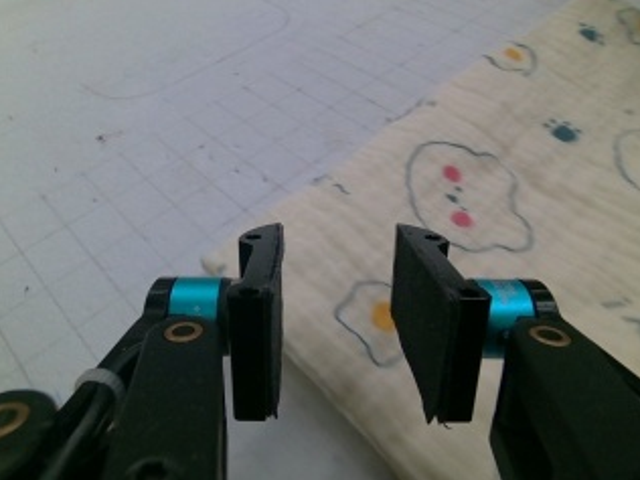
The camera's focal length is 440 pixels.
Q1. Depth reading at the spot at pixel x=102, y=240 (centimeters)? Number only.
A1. 17.0

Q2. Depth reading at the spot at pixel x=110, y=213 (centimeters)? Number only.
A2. 17.9

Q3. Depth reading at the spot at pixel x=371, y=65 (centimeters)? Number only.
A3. 26.0

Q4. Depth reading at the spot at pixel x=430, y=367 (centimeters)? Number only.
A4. 8.1

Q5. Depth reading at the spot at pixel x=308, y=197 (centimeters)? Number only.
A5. 18.8

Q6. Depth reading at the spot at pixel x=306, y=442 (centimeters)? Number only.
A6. 12.6

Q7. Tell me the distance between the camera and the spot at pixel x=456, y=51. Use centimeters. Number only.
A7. 27.4

